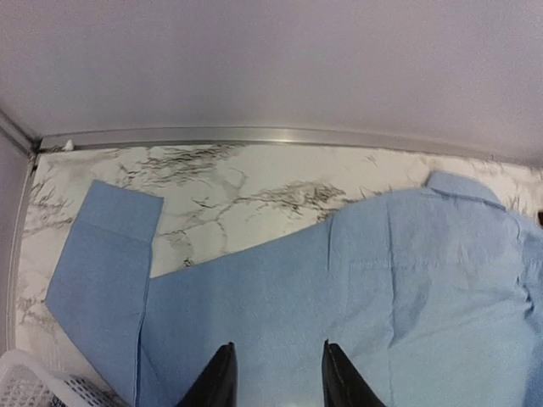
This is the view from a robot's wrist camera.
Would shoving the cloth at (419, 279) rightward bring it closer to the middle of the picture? No.
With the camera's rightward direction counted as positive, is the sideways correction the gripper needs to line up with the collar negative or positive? Positive.
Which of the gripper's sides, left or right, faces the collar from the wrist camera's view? Right.
